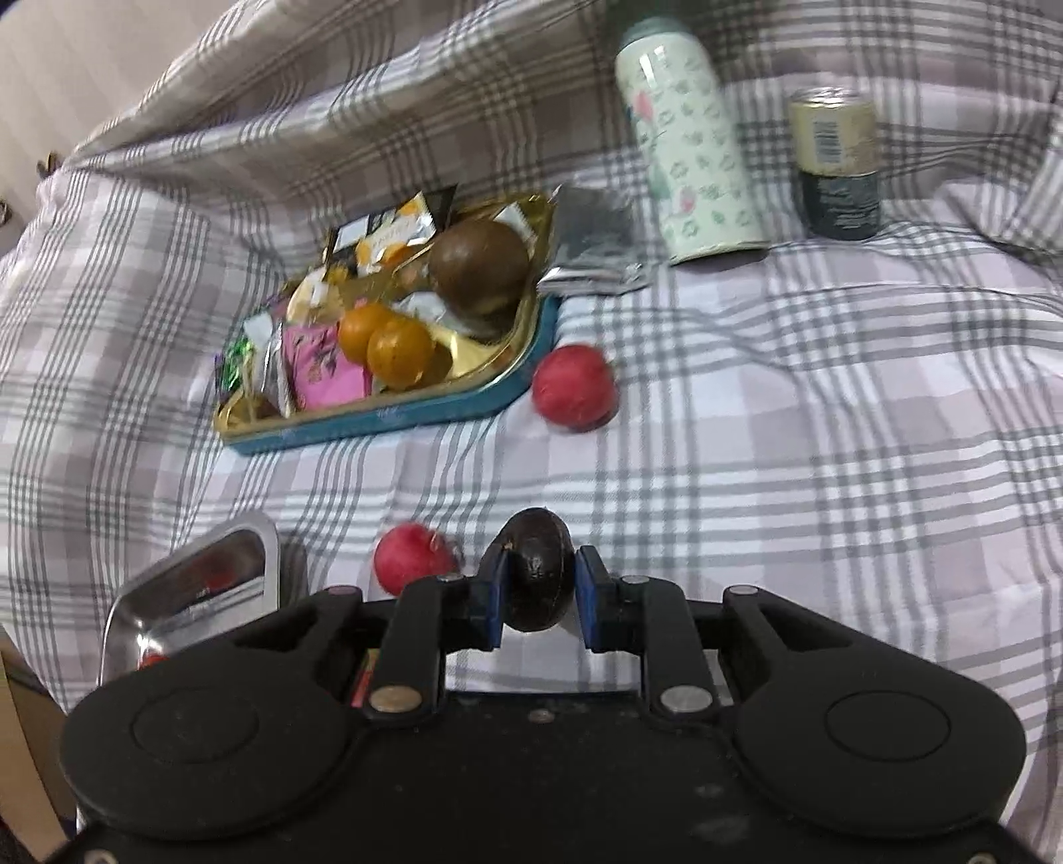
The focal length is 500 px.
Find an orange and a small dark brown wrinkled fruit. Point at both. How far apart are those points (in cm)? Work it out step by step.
Orange: at (400, 349), depth ≈ 24.5 cm
Small dark brown wrinkled fruit: at (537, 541), depth ≈ 13.6 cm
Difference in the image plane ≈ 10.3 cm
Depth difference = 24.5 − 13.6 = 10.9 cm
Straight-line distance = √(difference in the image plane² + depth difference²) = √(10.3² + 10.9²) = 15.0 cm
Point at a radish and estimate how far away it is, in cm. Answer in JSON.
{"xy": [411, 550], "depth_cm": 20.7}
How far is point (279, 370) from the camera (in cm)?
30.2
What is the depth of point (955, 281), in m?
0.20
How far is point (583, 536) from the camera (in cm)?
21.3
